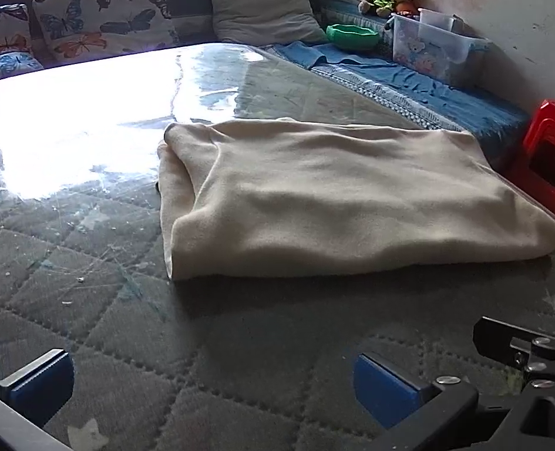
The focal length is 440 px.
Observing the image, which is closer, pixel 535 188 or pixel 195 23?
pixel 535 188

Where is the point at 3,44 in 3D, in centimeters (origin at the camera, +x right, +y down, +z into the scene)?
(-110.0, -78.0, 143.6)

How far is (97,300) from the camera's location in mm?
199

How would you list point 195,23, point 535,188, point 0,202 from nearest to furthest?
point 0,202 < point 535,188 < point 195,23

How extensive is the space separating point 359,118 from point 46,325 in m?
0.365

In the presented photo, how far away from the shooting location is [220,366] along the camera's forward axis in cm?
18.2

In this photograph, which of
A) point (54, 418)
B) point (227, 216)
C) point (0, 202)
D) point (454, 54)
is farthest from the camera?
point (454, 54)

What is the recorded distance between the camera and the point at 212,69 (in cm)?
54.1

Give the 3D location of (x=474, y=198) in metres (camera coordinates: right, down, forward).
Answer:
(0.137, -0.020, 0.282)

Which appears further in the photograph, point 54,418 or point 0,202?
point 0,202

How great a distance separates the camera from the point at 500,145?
144.1 centimetres

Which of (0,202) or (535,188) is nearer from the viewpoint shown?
(0,202)

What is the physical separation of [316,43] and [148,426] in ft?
7.236

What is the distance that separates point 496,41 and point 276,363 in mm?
2121

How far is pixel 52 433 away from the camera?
13.8 cm

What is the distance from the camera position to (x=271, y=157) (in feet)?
0.984

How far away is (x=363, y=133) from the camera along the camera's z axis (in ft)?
1.170

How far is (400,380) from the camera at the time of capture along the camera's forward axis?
11.2 cm

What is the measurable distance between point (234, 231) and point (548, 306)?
0.683 feet

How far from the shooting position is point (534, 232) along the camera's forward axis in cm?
27.1

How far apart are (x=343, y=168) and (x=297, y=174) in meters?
0.035

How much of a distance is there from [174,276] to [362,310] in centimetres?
9.7

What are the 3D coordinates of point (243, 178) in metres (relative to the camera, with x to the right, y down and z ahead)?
(-0.020, -0.028, 0.257)
